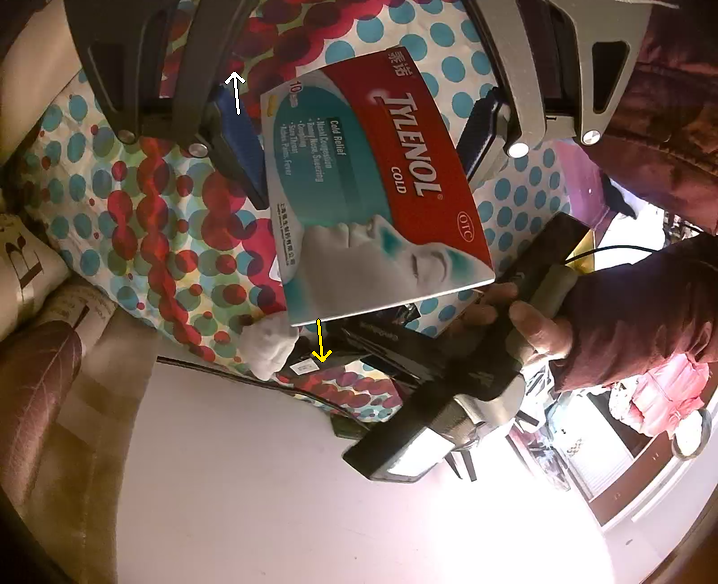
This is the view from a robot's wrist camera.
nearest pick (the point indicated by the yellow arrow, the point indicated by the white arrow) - the point indicated by the white arrow
